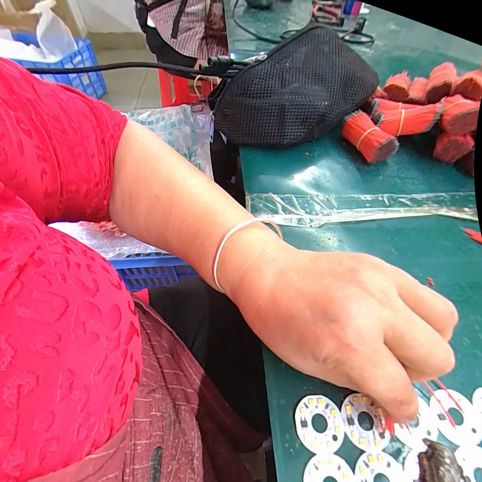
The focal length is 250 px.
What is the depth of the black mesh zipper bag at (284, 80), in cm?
33.3
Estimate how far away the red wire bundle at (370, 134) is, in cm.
32.8
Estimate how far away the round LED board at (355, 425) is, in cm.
16.5
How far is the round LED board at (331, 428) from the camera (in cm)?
16.4
